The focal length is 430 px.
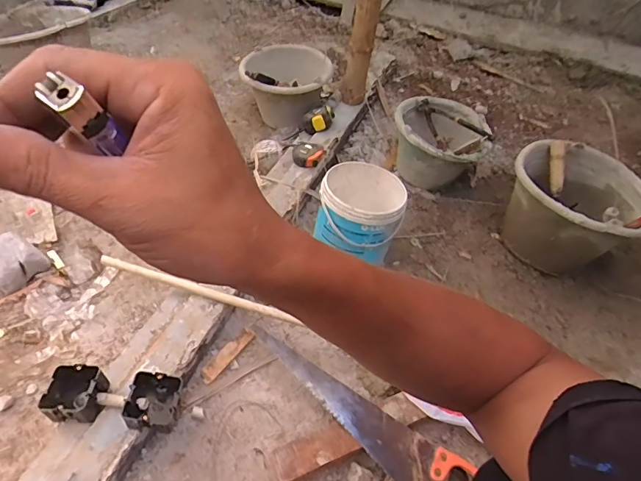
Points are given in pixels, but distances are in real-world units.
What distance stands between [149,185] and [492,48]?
233.1 cm

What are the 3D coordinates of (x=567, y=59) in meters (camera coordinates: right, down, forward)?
(1.363, -1.002, 2.392)

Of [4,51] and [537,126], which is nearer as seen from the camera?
[4,51]

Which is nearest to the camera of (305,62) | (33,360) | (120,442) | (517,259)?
(120,442)

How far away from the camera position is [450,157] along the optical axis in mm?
1032

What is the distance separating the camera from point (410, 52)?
1.864 m

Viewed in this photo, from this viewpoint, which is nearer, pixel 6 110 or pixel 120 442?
pixel 6 110

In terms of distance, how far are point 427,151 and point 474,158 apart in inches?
4.41

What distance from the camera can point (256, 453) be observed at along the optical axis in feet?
2.192

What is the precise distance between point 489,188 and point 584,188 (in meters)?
0.226

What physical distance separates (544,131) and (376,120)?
0.778 m

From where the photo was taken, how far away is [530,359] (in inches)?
12.14

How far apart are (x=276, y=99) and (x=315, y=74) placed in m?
0.145

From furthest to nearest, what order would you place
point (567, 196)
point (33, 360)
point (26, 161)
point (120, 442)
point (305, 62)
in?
point (305, 62), point (567, 196), point (33, 360), point (120, 442), point (26, 161)

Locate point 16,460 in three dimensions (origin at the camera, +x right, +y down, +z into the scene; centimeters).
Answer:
(-45.7, 33.1, 65.0)

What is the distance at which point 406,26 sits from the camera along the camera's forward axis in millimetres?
2022

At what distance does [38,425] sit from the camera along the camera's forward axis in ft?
2.257

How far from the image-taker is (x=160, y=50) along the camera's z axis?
164.7cm

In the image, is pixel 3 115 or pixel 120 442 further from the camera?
pixel 120 442

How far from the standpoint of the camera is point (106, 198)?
161mm

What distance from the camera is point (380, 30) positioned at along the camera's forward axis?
1901 millimetres

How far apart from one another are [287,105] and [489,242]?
65.7 cm

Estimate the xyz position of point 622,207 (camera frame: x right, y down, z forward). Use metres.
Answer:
(0.705, -0.078, 1.010)
